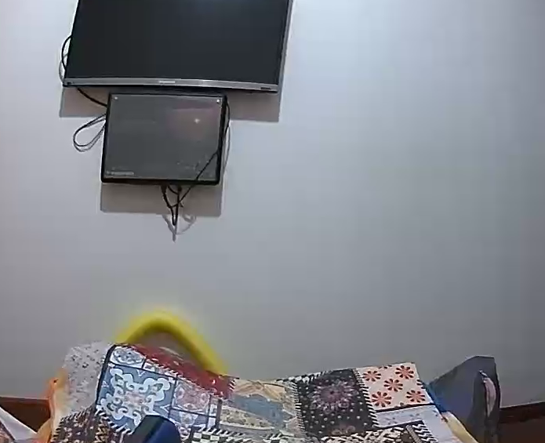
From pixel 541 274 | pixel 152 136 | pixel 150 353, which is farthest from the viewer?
pixel 541 274

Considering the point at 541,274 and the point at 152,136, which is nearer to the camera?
the point at 152,136

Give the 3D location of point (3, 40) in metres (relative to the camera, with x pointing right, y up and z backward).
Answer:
(-1.016, 0.675, -1.483)

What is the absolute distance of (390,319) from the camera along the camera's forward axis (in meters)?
1.718

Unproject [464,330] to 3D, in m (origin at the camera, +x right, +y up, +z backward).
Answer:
(0.753, -0.427, -1.760)

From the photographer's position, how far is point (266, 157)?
1.631 metres

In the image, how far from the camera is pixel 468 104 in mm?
1705

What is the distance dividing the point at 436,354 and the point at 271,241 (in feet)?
2.576

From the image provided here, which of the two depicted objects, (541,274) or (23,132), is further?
(541,274)

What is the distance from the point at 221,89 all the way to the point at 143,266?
25.01 inches

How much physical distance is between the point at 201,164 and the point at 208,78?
0.282 metres

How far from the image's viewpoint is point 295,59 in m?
1.621

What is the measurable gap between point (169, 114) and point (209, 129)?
142 mm

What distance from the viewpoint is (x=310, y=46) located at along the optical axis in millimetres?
1623

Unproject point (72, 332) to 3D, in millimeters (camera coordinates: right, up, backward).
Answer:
(-724, -362, -1576)

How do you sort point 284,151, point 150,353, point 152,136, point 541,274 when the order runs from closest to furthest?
point 150,353 → point 152,136 → point 284,151 → point 541,274

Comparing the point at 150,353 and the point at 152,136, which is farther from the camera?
the point at 152,136

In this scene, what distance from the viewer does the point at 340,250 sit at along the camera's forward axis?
1677 millimetres

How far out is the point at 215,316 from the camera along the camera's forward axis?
1639mm

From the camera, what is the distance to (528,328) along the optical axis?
1805mm

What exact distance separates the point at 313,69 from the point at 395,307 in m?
0.915

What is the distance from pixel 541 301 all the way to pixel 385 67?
3.869 feet

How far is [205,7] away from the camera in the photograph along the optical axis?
59.26 inches
